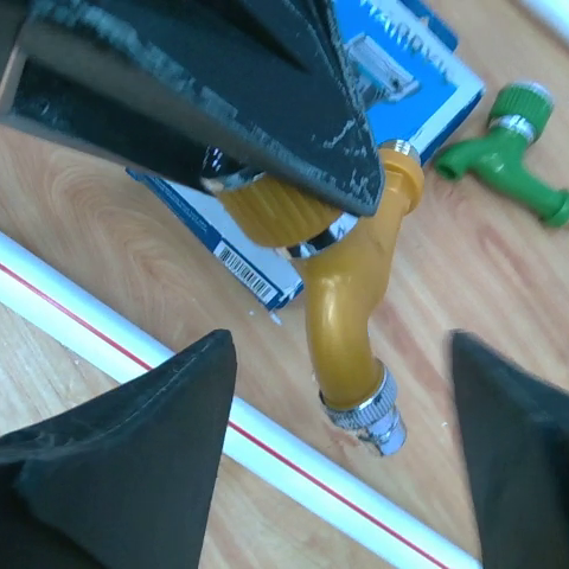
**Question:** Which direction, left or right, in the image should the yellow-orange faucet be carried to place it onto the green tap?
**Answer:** right

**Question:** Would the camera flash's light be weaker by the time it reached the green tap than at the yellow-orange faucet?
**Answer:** yes

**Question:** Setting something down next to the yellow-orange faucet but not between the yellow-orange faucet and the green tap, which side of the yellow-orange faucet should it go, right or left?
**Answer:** left

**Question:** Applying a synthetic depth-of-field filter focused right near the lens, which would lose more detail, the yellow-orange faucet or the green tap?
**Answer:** the green tap

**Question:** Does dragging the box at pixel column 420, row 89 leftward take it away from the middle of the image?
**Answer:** no

